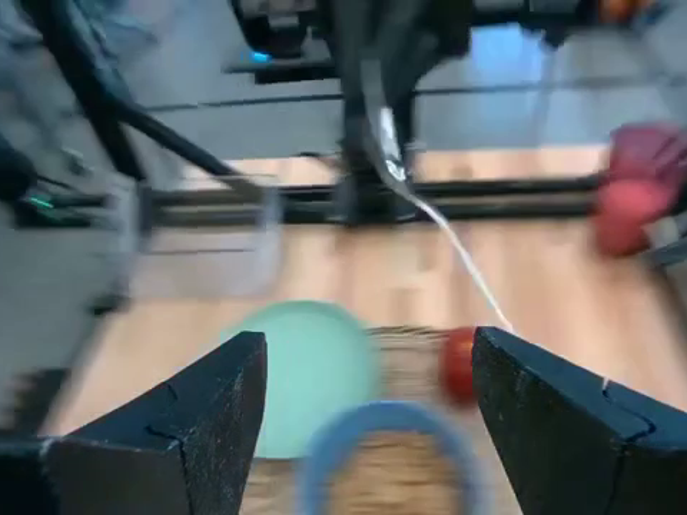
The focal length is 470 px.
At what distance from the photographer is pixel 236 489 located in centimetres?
8.3

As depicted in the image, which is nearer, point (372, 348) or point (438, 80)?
point (372, 348)

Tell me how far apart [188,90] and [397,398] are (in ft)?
9.448

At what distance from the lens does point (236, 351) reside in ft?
0.295

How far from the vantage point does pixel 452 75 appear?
276.1 centimetres

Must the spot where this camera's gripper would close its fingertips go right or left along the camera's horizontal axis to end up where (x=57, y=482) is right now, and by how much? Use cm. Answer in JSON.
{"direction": "left", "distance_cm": 3.1}

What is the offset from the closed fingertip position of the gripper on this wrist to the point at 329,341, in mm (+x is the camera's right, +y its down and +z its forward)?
(-24, 80, 444)

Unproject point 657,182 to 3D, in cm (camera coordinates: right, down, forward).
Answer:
(36.0, -8.6, 54.2)

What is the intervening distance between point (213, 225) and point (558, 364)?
28.09 inches

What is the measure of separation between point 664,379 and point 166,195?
2.407ft

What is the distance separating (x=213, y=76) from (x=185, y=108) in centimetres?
37.3

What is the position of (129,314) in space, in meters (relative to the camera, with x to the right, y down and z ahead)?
(-0.297, 0.078, 0.638)

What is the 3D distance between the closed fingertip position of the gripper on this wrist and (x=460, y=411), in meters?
0.428

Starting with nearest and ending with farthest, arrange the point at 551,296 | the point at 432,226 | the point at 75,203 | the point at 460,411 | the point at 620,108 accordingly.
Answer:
the point at 460,411
the point at 551,296
the point at 432,226
the point at 75,203
the point at 620,108

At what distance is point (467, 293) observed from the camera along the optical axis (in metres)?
0.608

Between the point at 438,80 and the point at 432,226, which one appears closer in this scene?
the point at 432,226

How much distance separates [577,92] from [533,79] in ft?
0.832

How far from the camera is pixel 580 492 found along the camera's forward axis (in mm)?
68

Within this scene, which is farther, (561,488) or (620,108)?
(620,108)

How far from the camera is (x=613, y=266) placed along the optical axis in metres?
0.616

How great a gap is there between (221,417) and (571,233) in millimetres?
685

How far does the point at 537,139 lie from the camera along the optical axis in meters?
2.219

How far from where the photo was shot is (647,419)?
63 millimetres

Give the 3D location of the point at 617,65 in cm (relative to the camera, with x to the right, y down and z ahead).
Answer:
(152.9, -107.5, 264.1)

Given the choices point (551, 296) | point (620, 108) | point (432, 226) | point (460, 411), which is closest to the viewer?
point (460, 411)

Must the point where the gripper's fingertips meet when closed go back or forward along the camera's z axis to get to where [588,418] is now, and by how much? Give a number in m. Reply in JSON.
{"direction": "back", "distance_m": 0.044}

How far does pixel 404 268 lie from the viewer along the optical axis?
649 mm
